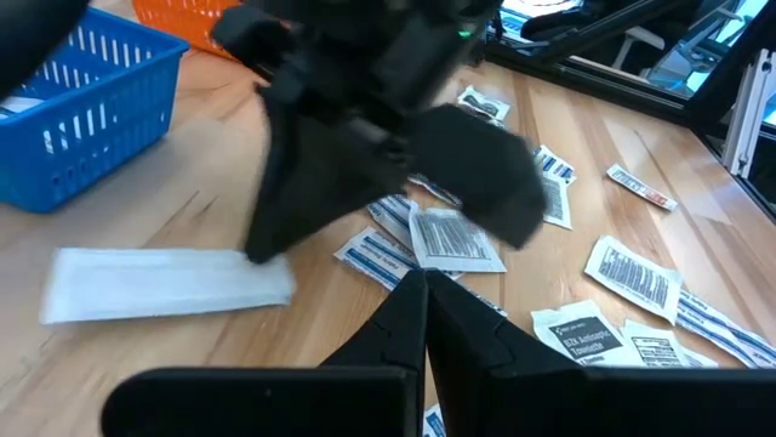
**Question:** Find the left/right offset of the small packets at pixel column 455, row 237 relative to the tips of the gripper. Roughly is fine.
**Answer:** right: 1 in

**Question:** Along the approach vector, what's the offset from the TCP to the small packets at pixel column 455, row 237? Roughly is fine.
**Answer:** 5 in

